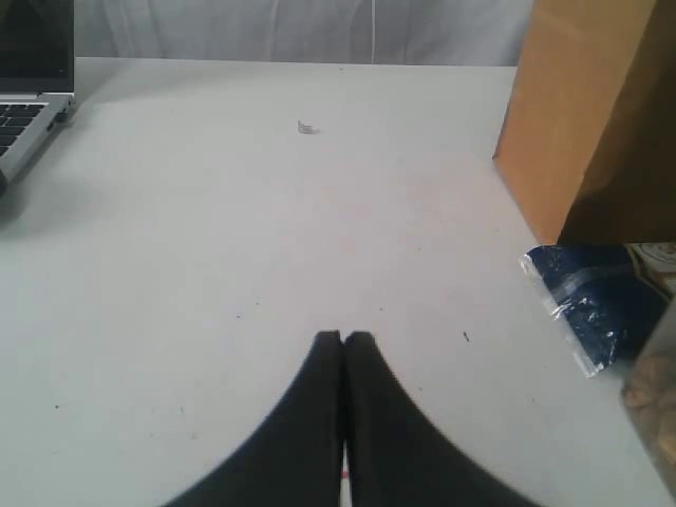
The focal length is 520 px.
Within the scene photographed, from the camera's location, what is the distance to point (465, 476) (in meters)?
0.065

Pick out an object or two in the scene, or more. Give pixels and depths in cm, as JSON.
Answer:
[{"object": "laptop", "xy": [26, 95], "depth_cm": 53.6}, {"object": "bag", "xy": [593, 117], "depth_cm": 32.4}]

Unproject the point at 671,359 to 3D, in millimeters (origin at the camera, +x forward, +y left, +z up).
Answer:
(248, -158, -61)

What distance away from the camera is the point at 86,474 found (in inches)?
9.27

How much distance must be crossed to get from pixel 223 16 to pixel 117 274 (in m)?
0.506

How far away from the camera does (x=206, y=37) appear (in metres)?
0.750

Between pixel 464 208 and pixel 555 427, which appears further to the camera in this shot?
pixel 464 208

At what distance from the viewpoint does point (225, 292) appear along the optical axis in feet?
1.104

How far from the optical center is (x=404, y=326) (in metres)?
0.318

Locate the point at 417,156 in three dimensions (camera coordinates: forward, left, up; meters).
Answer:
(0.499, -0.078, 0.070)

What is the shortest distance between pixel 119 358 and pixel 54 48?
1.308 ft

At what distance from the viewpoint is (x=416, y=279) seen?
354mm

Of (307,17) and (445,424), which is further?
(307,17)

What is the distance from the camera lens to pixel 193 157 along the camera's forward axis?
19.02 inches

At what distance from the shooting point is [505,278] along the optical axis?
0.359 metres

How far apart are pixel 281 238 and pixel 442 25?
486mm

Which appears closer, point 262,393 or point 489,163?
point 262,393

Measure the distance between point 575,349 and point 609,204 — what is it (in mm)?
108
